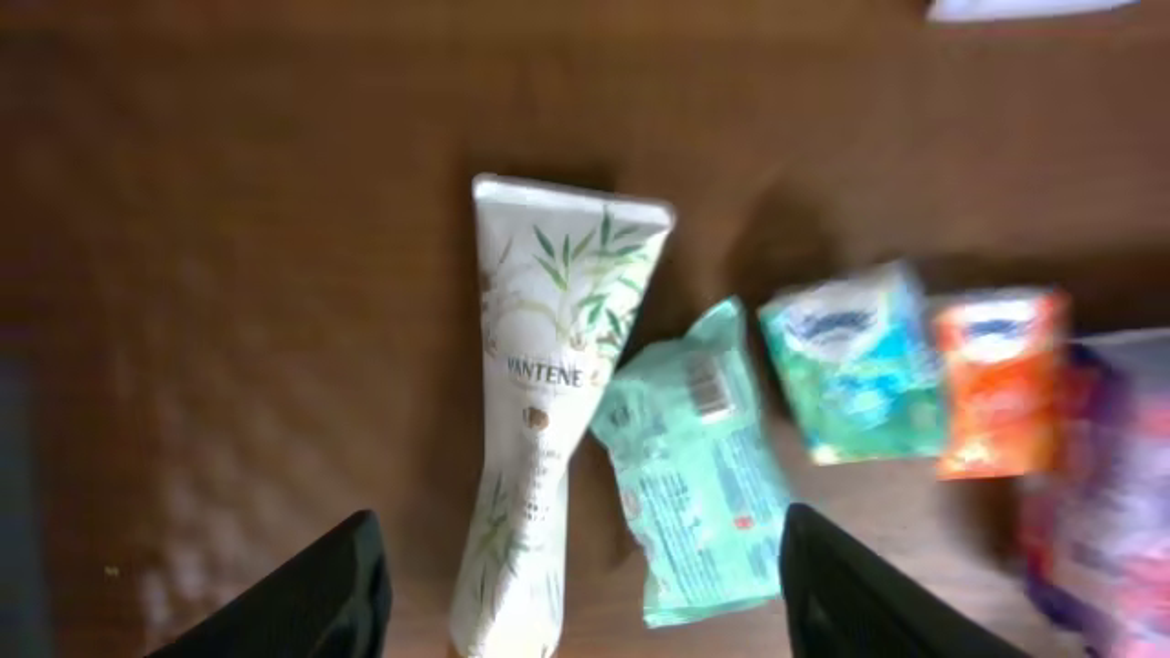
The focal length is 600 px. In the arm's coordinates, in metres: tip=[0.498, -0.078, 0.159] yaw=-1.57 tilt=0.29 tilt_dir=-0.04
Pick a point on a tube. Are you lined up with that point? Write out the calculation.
Tube: at (551, 421)
Spot straight below the gripper: (579, 366)
Offset right in the picture ≈ -0.010 m
Offset up in the picture ≈ -0.019 m
Picture right, in the arm's axes = (cos(yaw), sin(yaw)) = (cos(-1.57), sin(-1.57)) = (0.001, -1.000)
Picture up, in the arm's axes = (-sin(yaw), cos(yaw)) = (1.000, 0.001)
Move = offset right × picture right + offset up × picture up = -0.010 × (0.001, -1.000) + (-0.019) × (1.000, 0.001) = (-0.019, 0.010) m
New position = tip + move = (0.498, -0.078) + (-0.019, 0.010) = (0.479, -0.068) m
Length of the move = √((-0.019)² + 0.010²) = 0.021 m
Lined up (within 0.02 m)? 0.021 ≥ 0.02, so no
